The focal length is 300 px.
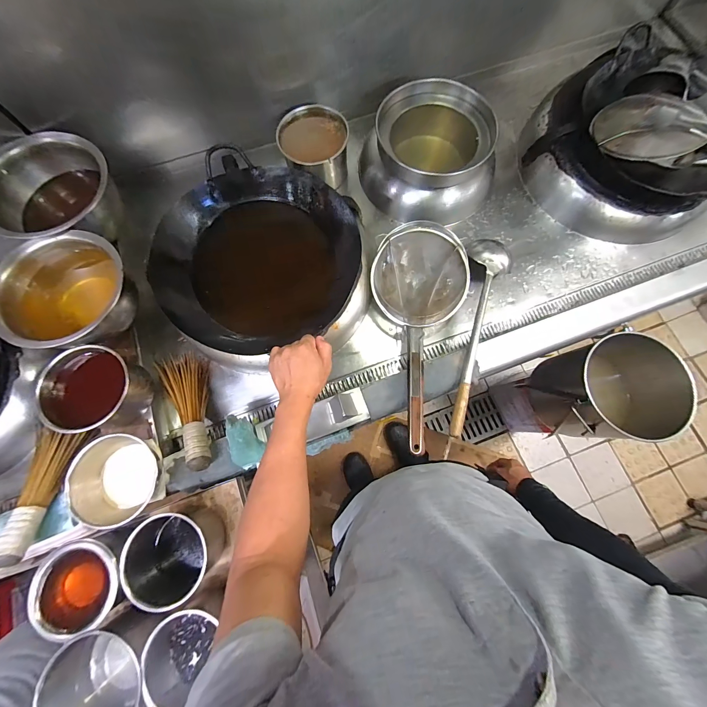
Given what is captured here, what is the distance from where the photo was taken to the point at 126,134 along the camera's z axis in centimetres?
83.7

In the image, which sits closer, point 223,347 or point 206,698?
point 206,698

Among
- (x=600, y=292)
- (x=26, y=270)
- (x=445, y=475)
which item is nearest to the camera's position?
(x=445, y=475)

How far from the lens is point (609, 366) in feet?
3.345

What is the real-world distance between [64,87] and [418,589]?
1.205 m

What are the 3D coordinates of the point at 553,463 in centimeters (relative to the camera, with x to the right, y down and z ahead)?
(92.3, 50.6, 138.0)

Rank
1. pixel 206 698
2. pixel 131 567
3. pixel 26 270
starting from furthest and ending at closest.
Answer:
1. pixel 26 270
2. pixel 131 567
3. pixel 206 698

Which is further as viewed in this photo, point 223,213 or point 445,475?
point 223,213

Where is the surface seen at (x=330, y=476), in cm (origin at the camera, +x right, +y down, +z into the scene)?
(-10.7, 58.0, 140.6)

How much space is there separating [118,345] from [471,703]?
87.0 cm

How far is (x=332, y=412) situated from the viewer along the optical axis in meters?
0.685

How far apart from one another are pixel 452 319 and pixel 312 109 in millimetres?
674

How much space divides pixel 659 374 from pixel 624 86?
0.798 meters

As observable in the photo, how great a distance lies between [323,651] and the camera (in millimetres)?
228

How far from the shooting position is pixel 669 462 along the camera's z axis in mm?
1313

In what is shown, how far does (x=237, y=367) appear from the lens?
0.792 metres

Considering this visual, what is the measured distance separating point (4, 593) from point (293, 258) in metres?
1.488

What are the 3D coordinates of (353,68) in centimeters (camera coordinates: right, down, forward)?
(0.1, -86.9, 91.4)

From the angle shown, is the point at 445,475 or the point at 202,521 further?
the point at 202,521

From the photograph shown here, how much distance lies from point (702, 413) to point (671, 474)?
0.379 m

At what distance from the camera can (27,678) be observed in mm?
655

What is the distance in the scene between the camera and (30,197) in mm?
730

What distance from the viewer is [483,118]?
0.797 m
